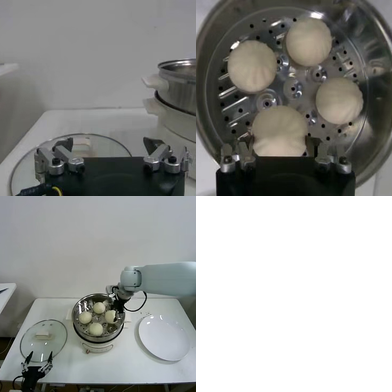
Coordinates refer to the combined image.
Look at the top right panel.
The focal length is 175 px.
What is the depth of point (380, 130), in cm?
24.7
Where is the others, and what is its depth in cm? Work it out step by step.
Location: (252, 65)
Opposite edges: (233, 84), (270, 48)
Size in the image = √((270 − 233)² + (84 − 48)²) = 52 px
Physical size ≈ 7.7 cm
Depth = focal length × physical size ÷ size in the image = 175 × 7.7 ÷ 52 = 25.9 cm
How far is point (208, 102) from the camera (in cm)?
25.2
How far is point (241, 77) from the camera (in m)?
0.25
